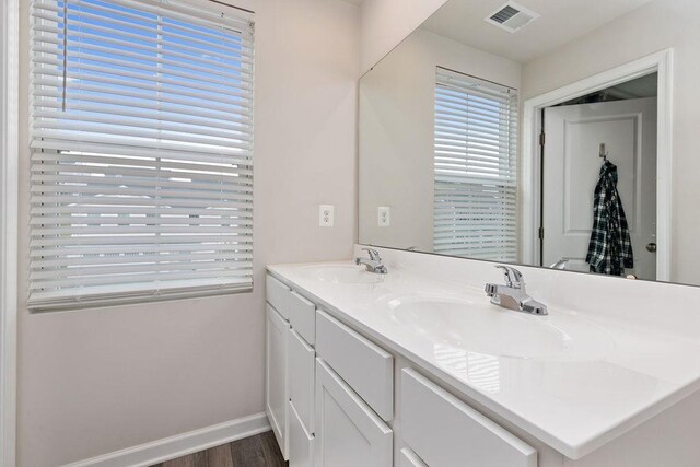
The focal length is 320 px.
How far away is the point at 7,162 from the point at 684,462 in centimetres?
199

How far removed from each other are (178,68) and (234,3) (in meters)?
0.44

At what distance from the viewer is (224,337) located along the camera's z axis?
1.60 meters

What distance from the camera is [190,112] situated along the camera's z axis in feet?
4.91

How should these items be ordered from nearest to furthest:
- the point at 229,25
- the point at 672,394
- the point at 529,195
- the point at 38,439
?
the point at 672,394, the point at 529,195, the point at 38,439, the point at 229,25

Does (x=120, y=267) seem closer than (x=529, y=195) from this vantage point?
No

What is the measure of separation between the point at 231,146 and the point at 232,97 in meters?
0.25

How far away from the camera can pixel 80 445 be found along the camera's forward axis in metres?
1.34

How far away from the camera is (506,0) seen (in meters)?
1.08

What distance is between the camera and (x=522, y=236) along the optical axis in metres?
1.05

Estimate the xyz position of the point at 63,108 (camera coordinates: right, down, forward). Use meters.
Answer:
(-1.16, -0.51, 1.30)

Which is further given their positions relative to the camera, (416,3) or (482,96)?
(416,3)

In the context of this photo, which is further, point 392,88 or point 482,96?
point 392,88

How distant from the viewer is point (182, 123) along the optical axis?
1483 millimetres

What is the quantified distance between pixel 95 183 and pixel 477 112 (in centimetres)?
159

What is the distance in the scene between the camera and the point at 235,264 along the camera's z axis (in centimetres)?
161

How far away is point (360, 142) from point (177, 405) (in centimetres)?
165

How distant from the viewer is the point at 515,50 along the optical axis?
1076mm

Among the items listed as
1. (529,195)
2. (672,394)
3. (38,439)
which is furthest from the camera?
(38,439)

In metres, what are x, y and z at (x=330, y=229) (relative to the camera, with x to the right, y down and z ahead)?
(-0.11, -0.03, 1.84)

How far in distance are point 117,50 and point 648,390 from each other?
1.97m

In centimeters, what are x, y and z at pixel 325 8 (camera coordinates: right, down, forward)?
(-14, -127, 180)

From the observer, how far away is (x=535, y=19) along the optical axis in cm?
100
